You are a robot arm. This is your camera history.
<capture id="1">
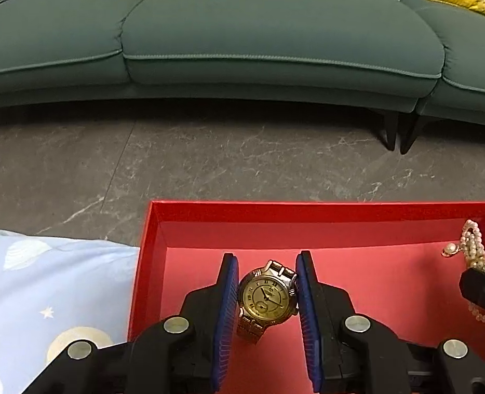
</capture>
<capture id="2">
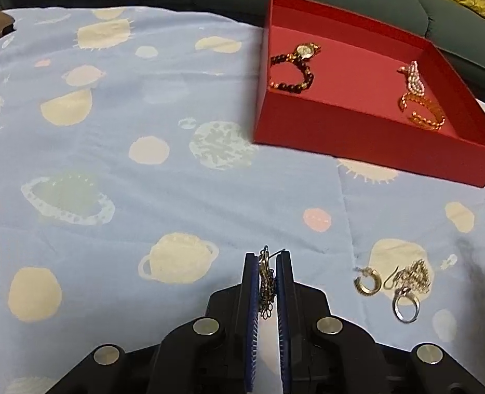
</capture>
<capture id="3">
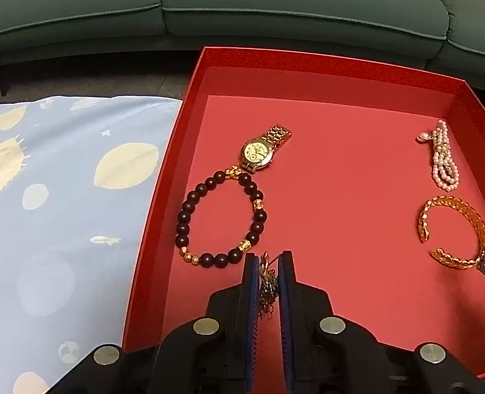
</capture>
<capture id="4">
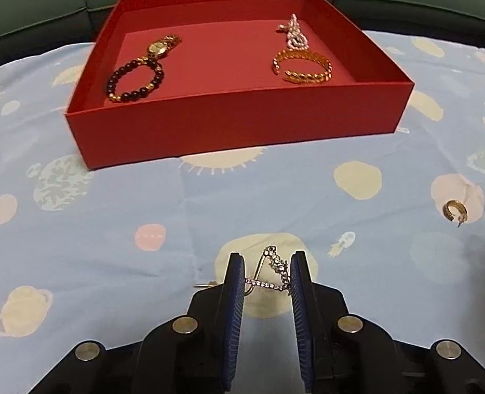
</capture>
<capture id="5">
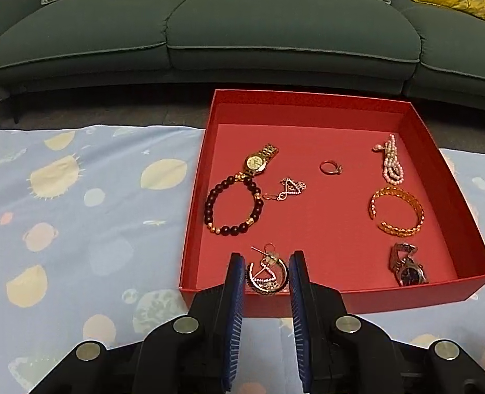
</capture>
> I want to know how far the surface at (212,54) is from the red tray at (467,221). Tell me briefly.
729 millimeters
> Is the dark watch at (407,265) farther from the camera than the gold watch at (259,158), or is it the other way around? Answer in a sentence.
My answer is the gold watch.
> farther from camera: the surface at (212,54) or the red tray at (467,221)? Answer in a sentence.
I think the surface at (212,54).
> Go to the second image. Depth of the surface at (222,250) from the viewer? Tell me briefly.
About 185 millimeters from the camera.
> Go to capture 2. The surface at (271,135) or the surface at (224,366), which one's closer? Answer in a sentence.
The surface at (224,366) is closer to the camera.
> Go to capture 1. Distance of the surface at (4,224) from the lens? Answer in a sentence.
That's 668 millimeters.
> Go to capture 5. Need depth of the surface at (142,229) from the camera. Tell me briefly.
Approximately 287 millimeters.
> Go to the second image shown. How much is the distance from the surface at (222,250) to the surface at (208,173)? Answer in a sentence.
It's about 58 millimeters.
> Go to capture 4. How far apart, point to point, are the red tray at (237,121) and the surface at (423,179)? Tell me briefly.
Approximately 138 millimeters.
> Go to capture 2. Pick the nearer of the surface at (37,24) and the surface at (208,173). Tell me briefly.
The surface at (208,173).
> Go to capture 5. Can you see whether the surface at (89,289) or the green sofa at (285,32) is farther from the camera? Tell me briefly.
Farther: the green sofa at (285,32)
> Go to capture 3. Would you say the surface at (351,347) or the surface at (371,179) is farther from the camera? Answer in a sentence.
The surface at (371,179), it's more distant.
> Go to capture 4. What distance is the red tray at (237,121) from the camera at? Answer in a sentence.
The red tray at (237,121) sits about 202 millimeters away.
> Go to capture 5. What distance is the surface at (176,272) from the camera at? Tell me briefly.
Approximately 259 millimeters.
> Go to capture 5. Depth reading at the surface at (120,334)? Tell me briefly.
222 millimeters, roughly.
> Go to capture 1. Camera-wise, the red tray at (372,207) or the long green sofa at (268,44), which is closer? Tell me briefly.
The red tray.
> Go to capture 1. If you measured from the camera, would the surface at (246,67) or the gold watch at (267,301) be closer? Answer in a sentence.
The gold watch at (267,301) is closer.
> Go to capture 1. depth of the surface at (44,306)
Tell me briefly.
177 millimeters, roughly.
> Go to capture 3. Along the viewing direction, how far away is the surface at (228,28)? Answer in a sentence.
Its depth is about 665 millimeters.
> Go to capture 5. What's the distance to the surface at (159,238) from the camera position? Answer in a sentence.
The camera is 280 millimeters from the surface at (159,238).
